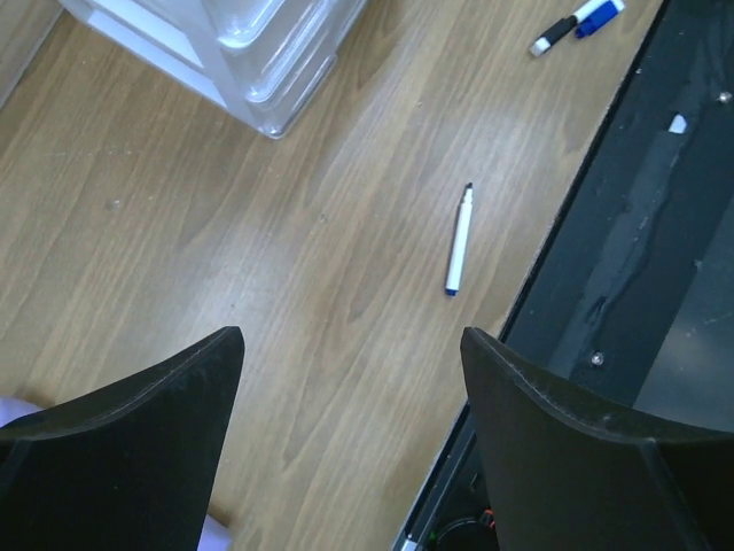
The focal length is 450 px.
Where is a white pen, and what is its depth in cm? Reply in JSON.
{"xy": [465, 211], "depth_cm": 34.4}
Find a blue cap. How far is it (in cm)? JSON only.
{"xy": [592, 22], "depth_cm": 34.5}
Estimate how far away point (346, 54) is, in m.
0.34
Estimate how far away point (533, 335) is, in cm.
36.0
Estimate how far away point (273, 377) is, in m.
0.34
